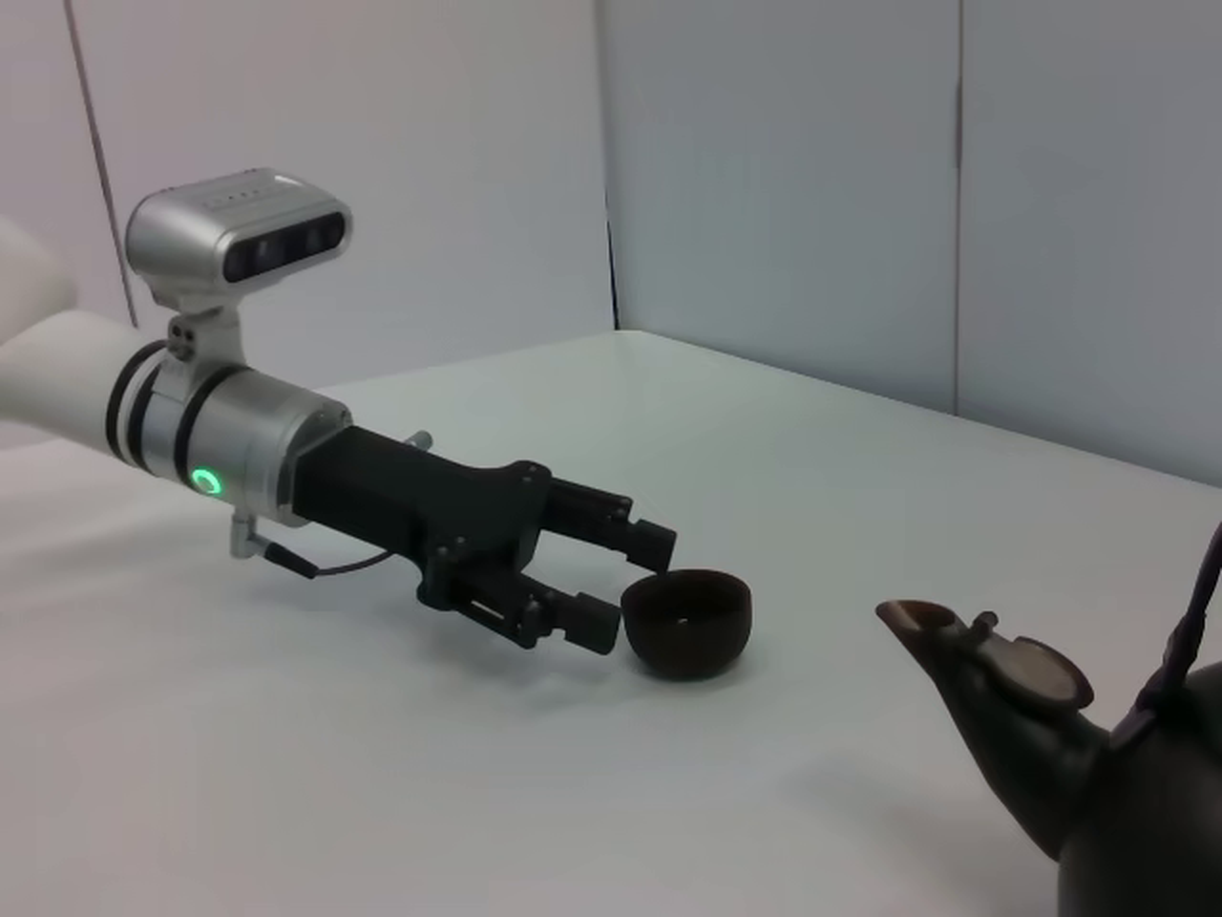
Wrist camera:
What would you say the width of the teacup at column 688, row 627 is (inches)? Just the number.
1.9
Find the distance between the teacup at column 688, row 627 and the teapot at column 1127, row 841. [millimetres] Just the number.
231
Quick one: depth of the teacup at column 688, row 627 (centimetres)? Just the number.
44.0
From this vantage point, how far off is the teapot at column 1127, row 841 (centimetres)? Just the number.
22.1
